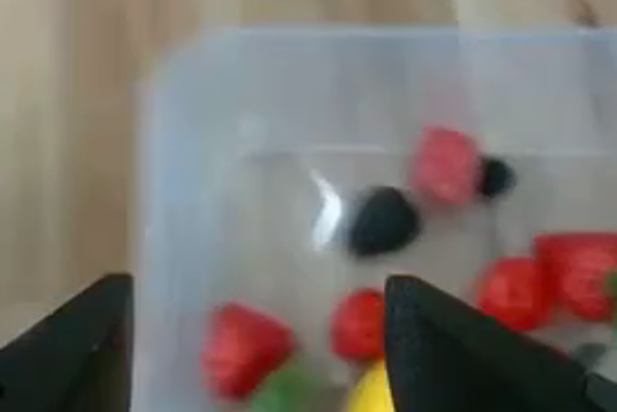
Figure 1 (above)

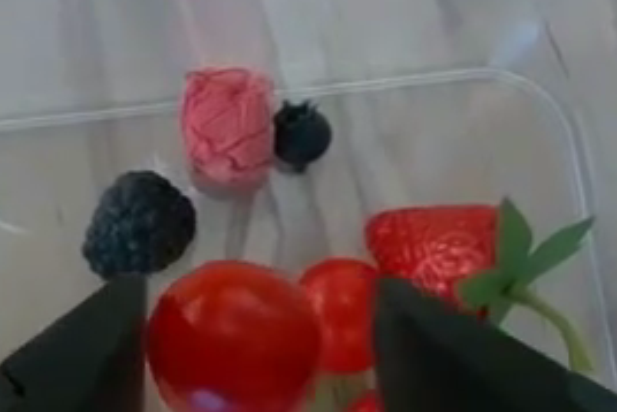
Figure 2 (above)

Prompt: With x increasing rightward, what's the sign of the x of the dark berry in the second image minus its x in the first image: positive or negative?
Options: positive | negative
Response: negative

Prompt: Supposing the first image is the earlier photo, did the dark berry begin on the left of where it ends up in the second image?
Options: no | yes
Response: no

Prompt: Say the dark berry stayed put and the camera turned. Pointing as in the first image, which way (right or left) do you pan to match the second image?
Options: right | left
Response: right

